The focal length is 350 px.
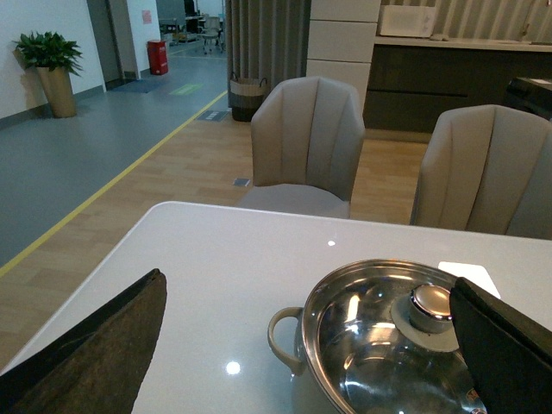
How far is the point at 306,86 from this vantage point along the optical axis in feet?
4.652

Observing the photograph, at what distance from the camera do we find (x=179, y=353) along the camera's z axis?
1.578 ft

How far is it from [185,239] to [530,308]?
2.135ft

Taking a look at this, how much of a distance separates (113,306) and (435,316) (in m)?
0.288

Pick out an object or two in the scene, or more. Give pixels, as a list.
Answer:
- pot [289,341]

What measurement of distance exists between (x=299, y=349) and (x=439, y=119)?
1019 mm

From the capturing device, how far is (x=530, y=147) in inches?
40.85

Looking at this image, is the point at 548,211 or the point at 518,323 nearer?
the point at 518,323

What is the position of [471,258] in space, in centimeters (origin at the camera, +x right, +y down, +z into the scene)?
(39.8, 9.4, 69.3)

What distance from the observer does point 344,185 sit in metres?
1.458

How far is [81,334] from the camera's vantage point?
0.233 feet

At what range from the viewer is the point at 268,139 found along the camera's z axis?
4.882 ft

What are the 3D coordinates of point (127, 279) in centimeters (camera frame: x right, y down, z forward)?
(-26.6, 12.1, 61.9)

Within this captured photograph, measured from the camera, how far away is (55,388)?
0.058 m

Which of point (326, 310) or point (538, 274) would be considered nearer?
point (326, 310)

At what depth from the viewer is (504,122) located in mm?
1060

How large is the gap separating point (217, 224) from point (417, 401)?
52.6 cm

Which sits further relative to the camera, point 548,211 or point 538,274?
point 548,211
